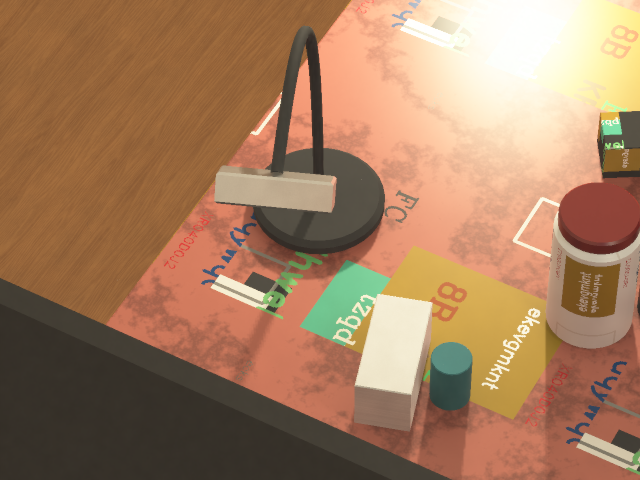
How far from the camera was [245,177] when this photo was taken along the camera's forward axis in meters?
2.193

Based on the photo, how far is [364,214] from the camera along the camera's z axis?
2.573 meters

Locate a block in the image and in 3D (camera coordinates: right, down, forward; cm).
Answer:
(393,362), at (6.2, 10.3, 242.3)

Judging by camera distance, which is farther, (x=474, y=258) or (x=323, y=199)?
(x=474, y=258)

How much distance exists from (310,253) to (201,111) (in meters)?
1.371

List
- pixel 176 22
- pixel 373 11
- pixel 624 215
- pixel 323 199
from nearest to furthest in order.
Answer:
pixel 323 199 < pixel 624 215 < pixel 373 11 < pixel 176 22

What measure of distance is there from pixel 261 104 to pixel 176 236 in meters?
1.350

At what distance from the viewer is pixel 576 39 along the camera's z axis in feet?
8.967

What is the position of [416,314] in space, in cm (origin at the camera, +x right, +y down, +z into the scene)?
(8.2, 6.3, 245.6)

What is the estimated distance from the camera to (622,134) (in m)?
2.602

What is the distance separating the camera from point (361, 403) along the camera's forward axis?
2.426 metres

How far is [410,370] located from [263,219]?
0.777 ft

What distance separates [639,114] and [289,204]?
1.748 ft

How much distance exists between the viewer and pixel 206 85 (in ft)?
12.928

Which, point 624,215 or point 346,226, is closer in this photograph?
point 624,215

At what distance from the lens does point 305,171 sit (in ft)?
8.548

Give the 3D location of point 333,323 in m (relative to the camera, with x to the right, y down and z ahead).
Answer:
(0.012, 0.073, 2.518)

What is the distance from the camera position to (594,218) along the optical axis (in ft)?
7.891

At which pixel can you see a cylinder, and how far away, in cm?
[450, 376], 241.9 cm
